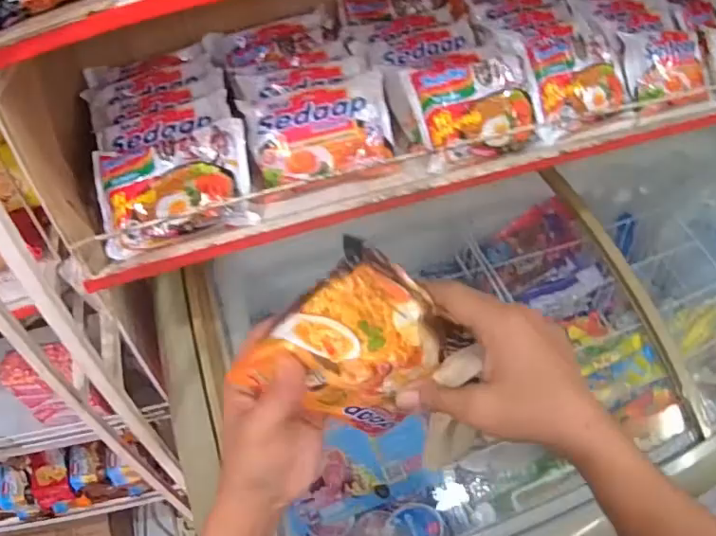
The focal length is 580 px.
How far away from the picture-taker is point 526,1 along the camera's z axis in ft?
2.261

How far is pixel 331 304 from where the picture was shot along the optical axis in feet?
1.021

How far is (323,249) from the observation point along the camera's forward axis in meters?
0.919

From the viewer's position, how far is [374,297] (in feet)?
0.997

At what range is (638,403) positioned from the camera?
0.817 meters

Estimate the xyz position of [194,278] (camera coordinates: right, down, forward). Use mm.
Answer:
(-209, 14, 724)

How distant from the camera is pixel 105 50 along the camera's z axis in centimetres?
61.5

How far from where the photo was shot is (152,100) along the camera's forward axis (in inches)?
23.00

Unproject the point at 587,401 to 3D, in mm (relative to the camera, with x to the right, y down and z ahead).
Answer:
(128, 74, 300)

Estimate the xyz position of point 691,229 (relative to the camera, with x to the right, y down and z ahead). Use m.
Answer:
(0.641, -0.068, 0.981)

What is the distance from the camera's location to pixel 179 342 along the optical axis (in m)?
0.661

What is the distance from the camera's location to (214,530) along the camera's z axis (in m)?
0.331

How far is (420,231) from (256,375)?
2.294ft
